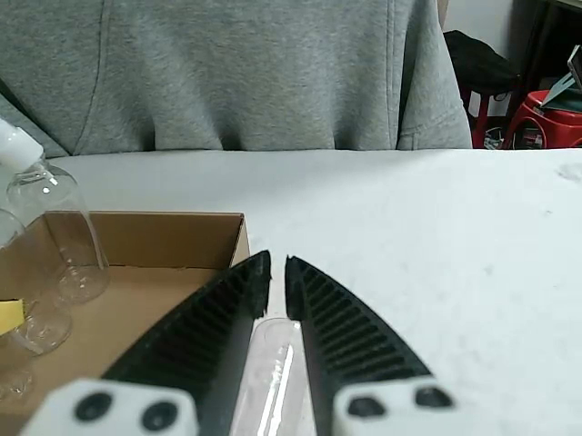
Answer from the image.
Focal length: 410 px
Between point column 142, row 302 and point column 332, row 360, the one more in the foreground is point column 332, row 360.
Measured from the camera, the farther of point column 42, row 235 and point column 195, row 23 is point column 195, row 23.
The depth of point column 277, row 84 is 43.1 centimeters.
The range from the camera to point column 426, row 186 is 43.0 centimeters.
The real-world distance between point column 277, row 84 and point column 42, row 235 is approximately 26.2 centimeters.
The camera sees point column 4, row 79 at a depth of 41.1 centimeters.
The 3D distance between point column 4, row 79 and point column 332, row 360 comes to 47.3 centimeters.
